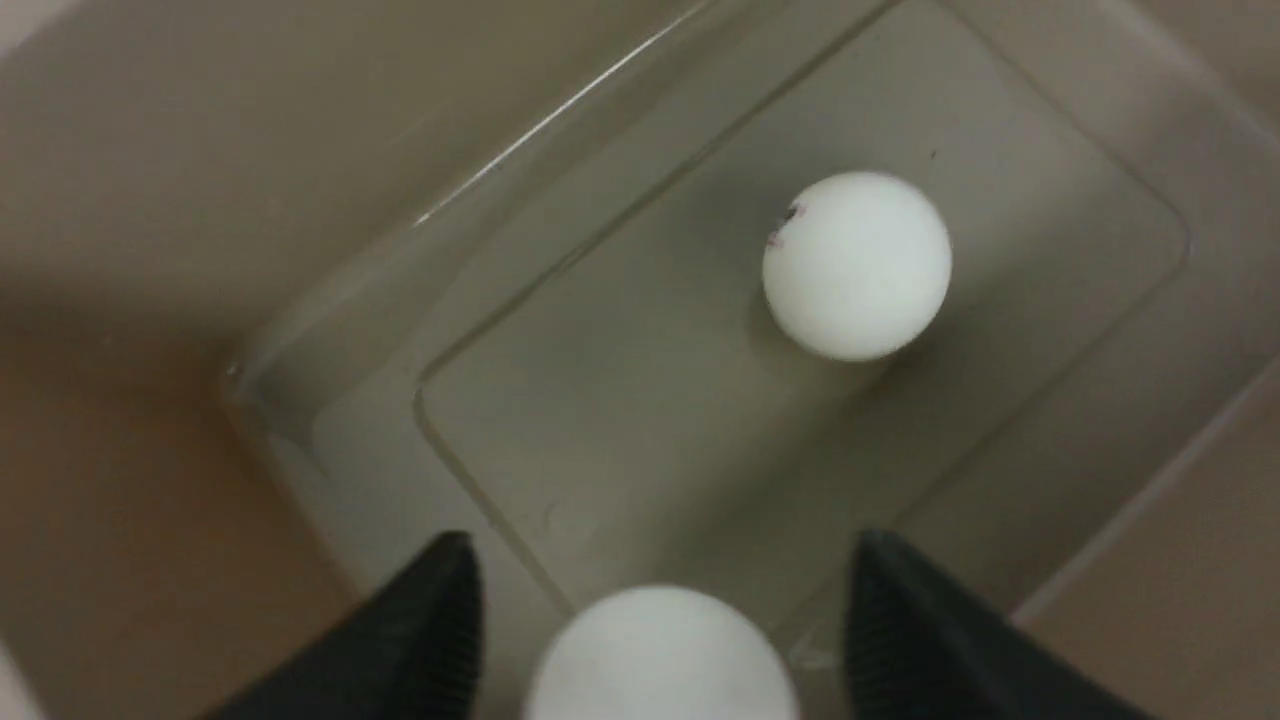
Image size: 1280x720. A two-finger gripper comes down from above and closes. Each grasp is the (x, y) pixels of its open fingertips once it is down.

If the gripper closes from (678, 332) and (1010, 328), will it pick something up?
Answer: Yes

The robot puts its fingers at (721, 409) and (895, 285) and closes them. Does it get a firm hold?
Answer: No

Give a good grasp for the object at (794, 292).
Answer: [[732, 229], [962, 351]]

